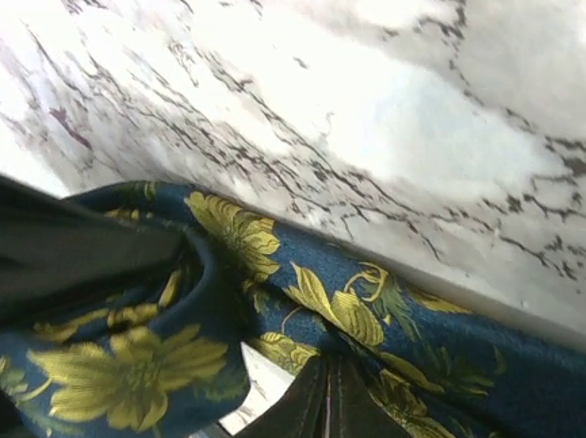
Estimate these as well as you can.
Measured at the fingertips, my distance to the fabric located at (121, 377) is 5 centimetres.
